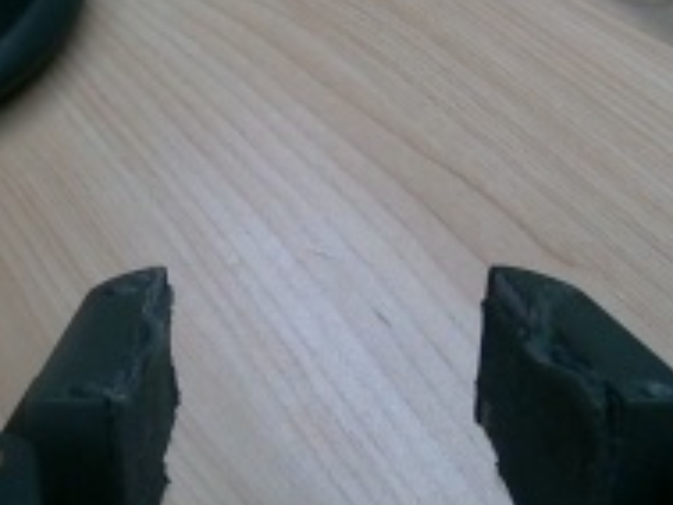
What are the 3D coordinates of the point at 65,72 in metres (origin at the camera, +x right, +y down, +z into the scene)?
(-0.088, -0.058, 0.246)

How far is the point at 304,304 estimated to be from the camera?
198mm

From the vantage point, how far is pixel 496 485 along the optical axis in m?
0.173

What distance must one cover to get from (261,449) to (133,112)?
0.379ft

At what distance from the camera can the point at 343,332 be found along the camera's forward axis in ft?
0.636

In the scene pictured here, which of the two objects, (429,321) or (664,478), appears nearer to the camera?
(664,478)

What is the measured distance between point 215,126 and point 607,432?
0.583 ft

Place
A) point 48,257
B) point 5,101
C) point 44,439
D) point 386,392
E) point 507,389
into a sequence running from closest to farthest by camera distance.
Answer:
point 44,439
point 507,389
point 386,392
point 48,257
point 5,101

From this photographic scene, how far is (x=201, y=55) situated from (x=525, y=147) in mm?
104

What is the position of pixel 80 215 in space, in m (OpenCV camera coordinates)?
(-0.073, -0.011, 0.215)

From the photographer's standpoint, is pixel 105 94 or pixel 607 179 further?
pixel 105 94

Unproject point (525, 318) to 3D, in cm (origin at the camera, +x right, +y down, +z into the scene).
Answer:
(2.1, 0.8, 9.1)

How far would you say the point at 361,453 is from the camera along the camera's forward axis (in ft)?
0.581

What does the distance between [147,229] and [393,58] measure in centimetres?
9.3

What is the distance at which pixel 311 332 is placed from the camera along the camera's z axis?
19.4cm

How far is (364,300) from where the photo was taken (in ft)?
0.652

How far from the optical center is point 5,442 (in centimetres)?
6.9

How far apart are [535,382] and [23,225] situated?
0.562 feet

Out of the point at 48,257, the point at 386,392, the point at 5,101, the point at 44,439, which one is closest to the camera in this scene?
the point at 44,439

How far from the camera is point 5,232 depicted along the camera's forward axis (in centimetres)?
21.2

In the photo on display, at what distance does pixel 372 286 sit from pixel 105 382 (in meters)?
0.131

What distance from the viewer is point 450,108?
0.233m

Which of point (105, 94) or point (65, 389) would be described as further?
point (105, 94)
